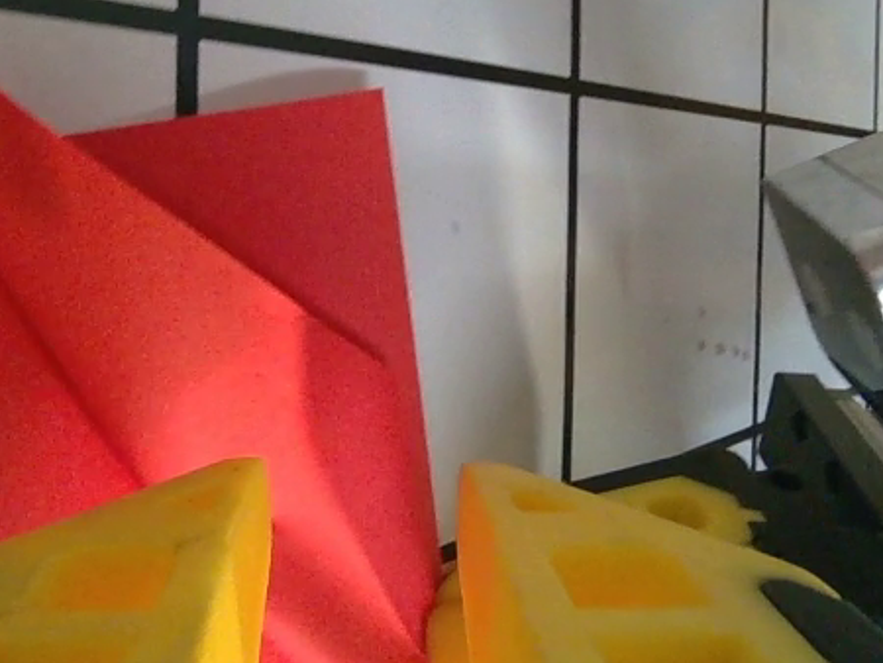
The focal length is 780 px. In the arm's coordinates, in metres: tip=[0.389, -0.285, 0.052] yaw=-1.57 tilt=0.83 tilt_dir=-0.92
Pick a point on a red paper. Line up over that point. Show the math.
Red paper: pixel (59, 350)
Going straight down, the gripper lands at: (207, 434)
Gap right in the image ≈ -0.022 m
Gap up in the image ≈ 0.015 m
Image right, in the arm's axes = (cos(yaw), sin(yaw)) = (cos(-1.57), sin(-1.57)) = (0.001, -1.000)
Image up, in the arm's axes = (-sin(yaw), cos(yaw)) = (1.000, 0.001)
Move = gap right * image right + gap up * image up = -0.022 * (0.001, -1.000) + 0.015 * (1.000, 0.001) = (0.015, 0.022) m
Target = tip + move = (0.389, -0.285) + (0.015, 0.022) = (0.404, -0.263) m
Length of the move = sqrt(0.015^2 + 0.022^2) = 0.027 m
Already lined up (within 0.02 m)? 0.027 >= 0.02, so no
